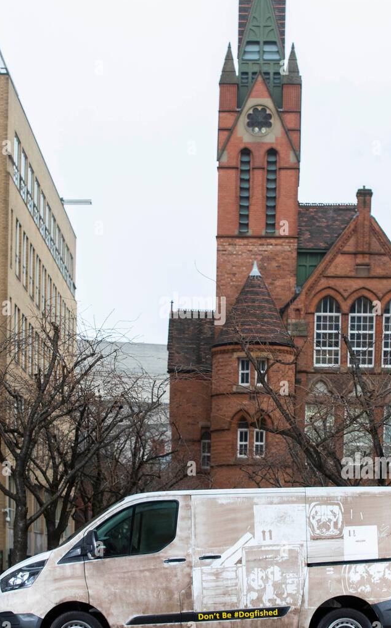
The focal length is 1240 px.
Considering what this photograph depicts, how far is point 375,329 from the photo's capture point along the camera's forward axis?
59737mm

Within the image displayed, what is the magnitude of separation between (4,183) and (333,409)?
22.5m

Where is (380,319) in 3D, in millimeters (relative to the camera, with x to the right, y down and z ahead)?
(8952, 284, 59903)

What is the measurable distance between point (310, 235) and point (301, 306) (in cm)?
665

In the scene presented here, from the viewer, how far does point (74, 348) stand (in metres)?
27.9

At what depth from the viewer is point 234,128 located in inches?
2497

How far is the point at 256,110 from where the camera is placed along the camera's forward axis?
2506 inches

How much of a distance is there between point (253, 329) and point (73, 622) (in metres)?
42.0

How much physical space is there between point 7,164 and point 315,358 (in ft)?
60.6

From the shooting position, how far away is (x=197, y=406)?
6377cm

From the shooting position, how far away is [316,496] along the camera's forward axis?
14255mm

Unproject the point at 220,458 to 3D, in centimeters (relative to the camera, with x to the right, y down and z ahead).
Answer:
(119, 686, 5895)

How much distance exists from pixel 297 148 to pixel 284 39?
6.92 m

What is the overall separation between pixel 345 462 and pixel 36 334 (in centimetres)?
742

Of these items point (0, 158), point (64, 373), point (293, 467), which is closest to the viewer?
point (64, 373)

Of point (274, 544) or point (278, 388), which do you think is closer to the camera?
point (274, 544)

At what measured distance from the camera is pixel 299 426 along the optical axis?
85.6 ft

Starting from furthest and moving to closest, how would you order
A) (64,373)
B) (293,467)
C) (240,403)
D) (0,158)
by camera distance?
(240,403), (0,158), (293,467), (64,373)

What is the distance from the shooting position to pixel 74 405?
79.0ft

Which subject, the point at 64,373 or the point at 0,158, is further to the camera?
the point at 0,158

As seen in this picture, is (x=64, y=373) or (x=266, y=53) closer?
(x=64, y=373)

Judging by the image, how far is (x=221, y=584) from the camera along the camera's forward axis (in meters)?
14.0

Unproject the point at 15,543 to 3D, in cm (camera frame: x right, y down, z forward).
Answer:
(-287, 367, 1971)
